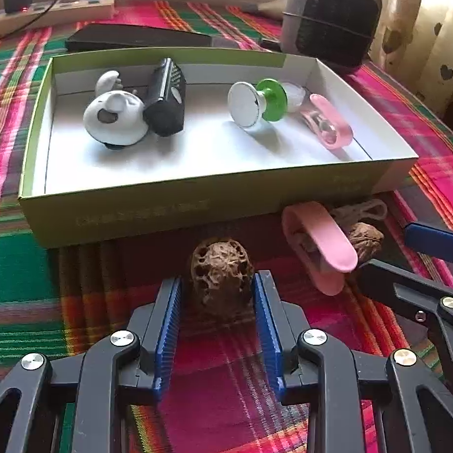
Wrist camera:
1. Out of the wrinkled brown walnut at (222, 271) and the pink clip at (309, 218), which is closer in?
The wrinkled brown walnut is nearer.
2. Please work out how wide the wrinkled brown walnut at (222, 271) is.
24 mm
